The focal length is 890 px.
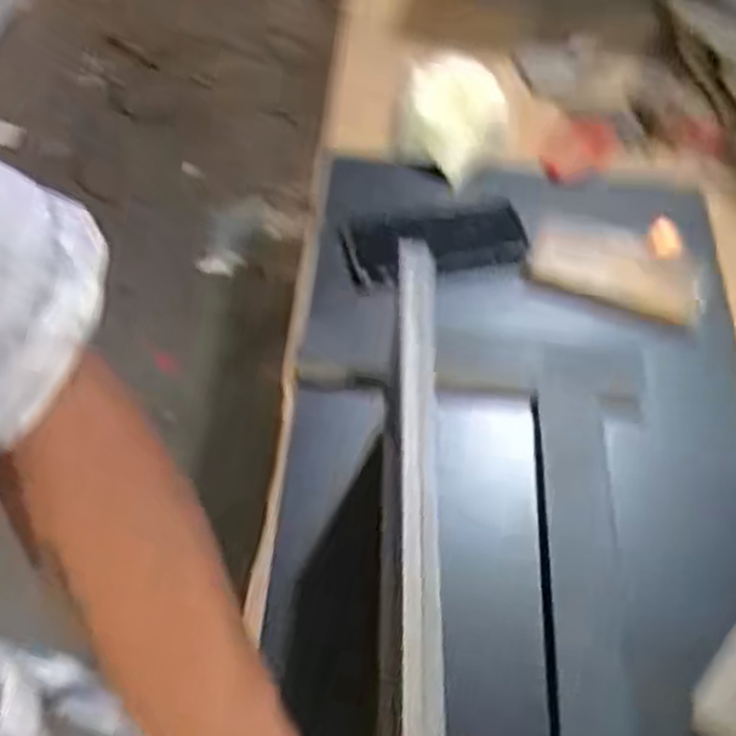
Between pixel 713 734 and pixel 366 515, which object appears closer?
pixel 713 734

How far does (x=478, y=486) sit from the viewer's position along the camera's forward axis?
2.656ft

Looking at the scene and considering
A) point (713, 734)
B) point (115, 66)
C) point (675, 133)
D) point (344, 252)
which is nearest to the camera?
point (713, 734)

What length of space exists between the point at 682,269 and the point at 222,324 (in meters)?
1.193

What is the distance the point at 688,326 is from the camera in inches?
29.70

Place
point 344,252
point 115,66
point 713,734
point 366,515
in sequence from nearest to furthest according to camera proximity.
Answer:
point 713,734, point 366,515, point 344,252, point 115,66

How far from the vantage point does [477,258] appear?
803 mm

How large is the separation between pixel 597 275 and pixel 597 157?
0.544 ft

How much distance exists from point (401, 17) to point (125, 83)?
1.311 metres

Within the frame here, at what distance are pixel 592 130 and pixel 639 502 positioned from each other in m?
0.378

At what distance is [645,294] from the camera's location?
0.778 metres

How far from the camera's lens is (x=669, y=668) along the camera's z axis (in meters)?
0.802

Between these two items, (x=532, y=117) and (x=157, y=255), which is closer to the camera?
(x=532, y=117)

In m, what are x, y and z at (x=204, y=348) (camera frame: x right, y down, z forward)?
(-0.341, -0.040, 1.849)

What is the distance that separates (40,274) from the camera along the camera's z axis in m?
0.364

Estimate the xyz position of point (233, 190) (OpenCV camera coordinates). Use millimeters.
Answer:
(-297, -390, 1959)

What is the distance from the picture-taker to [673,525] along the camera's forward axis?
2.546ft

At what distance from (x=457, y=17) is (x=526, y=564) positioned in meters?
0.694

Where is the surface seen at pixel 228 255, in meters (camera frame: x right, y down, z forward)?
(-0.289, -0.234, 1.843)

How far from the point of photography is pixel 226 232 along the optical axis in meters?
1.874

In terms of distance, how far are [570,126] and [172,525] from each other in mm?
674

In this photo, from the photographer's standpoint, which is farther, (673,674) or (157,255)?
(157,255)

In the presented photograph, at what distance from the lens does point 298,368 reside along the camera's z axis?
0.718 metres
